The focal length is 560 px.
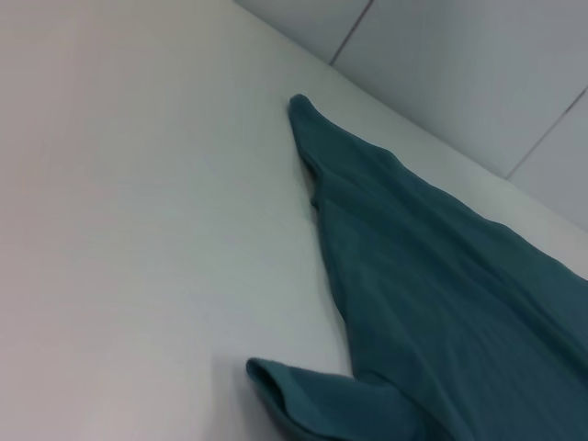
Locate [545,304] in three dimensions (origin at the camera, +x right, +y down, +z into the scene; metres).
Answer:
(0.254, 0.079, 0.558)

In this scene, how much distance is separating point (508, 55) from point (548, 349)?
2.030 ft

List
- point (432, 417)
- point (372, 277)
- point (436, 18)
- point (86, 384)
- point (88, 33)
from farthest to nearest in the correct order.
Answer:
1. point (436, 18)
2. point (88, 33)
3. point (372, 277)
4. point (432, 417)
5. point (86, 384)

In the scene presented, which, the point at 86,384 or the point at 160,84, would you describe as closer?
the point at 86,384

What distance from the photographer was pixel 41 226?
245 mm

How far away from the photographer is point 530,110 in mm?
981

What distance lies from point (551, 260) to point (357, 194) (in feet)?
1.214

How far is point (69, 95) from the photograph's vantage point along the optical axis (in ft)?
1.150

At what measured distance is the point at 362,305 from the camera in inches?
13.61

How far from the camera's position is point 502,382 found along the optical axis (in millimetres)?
373

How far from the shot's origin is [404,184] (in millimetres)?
602

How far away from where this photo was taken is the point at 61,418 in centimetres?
18.2

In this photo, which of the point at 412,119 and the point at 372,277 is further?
the point at 412,119

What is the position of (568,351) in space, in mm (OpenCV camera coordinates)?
(238, 108, 480)

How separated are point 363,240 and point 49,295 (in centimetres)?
25.1

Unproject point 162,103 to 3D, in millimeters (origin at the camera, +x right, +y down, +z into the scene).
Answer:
(-94, -91, 422)

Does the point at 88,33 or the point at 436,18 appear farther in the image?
the point at 436,18

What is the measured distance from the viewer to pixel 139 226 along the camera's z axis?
11.21 inches

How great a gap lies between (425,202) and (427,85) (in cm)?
43.0

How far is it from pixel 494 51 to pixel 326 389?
0.822 m

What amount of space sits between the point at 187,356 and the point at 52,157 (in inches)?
5.17

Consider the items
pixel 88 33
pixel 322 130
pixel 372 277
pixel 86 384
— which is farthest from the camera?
pixel 322 130

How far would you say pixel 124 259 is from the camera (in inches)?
10.18
